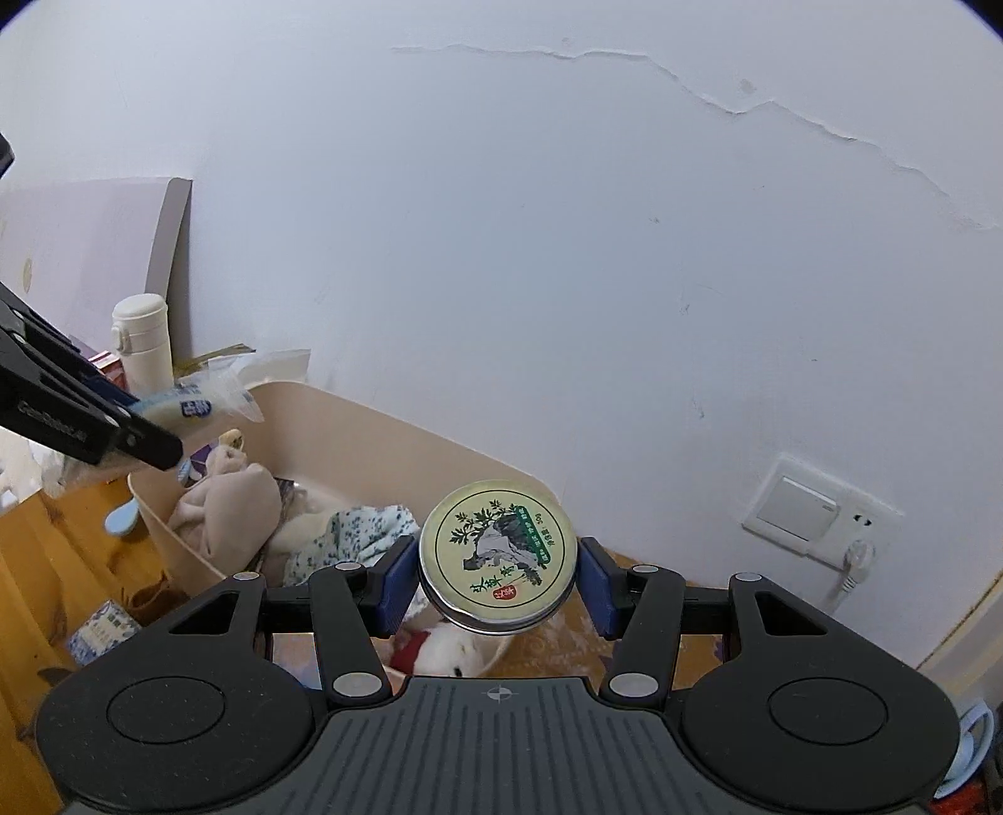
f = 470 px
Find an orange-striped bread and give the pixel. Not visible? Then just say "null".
null
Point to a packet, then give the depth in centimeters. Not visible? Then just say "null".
[189, 408], 19.6 centimeters
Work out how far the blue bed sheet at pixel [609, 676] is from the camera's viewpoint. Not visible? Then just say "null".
null
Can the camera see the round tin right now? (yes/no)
yes
